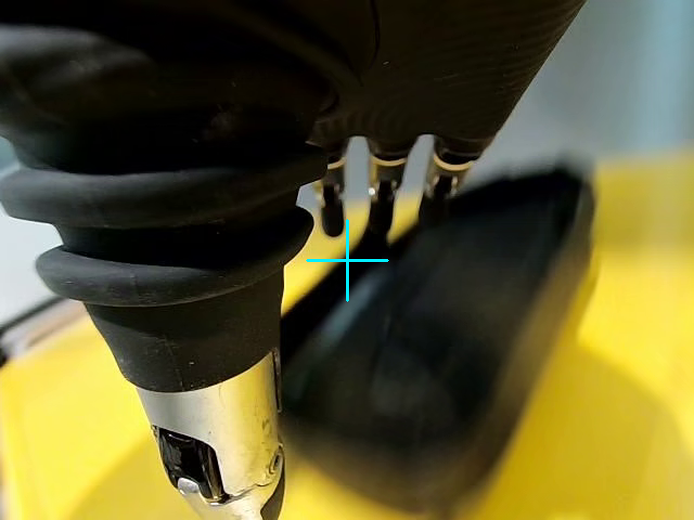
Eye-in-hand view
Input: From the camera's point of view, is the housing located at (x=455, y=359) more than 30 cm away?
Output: no
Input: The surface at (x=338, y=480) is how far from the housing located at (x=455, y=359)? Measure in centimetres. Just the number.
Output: 8.3
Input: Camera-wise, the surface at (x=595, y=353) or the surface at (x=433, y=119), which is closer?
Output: surface at (x=433, y=119)
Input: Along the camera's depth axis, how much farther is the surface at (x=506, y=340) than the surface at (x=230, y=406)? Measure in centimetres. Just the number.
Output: 9.5
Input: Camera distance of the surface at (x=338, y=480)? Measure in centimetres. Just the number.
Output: 14.9
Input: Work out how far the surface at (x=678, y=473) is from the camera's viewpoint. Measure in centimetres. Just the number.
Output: 10.6
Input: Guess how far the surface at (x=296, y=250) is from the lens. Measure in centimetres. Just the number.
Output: 6.9
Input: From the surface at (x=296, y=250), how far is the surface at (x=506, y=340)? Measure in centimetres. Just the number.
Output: 14.7
